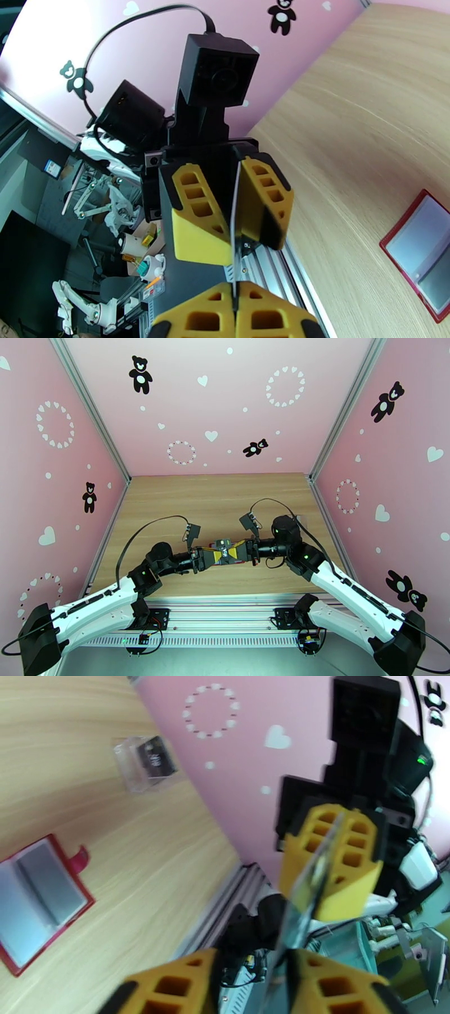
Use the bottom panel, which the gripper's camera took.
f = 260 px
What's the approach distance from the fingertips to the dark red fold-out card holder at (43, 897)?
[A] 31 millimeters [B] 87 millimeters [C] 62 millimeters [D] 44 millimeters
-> B
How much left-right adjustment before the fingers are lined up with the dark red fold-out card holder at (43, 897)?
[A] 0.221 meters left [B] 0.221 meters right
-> A
